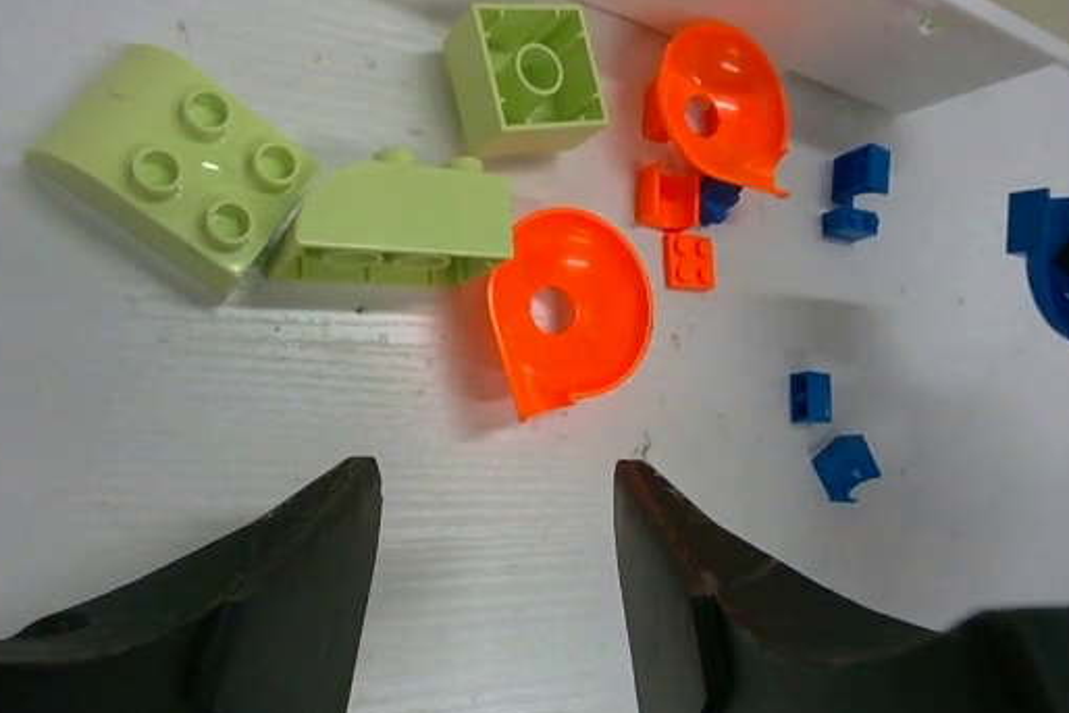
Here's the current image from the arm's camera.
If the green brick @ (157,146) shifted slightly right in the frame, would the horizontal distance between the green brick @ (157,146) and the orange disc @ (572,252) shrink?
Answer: yes
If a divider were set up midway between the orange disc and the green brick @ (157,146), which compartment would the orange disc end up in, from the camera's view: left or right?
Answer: right
